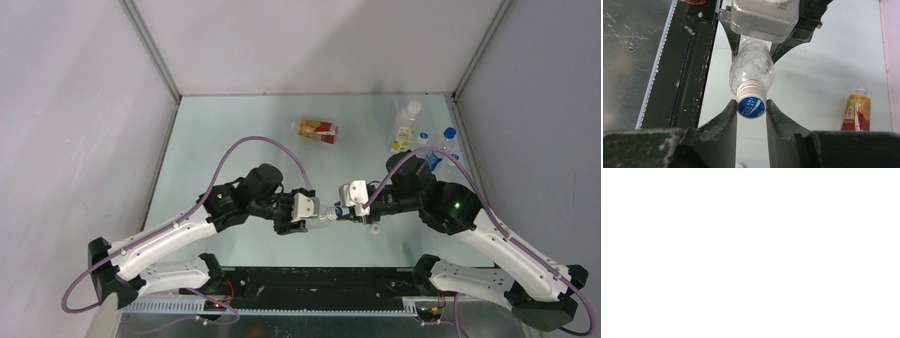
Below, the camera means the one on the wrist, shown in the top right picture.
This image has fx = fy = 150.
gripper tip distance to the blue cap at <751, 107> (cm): 1.3
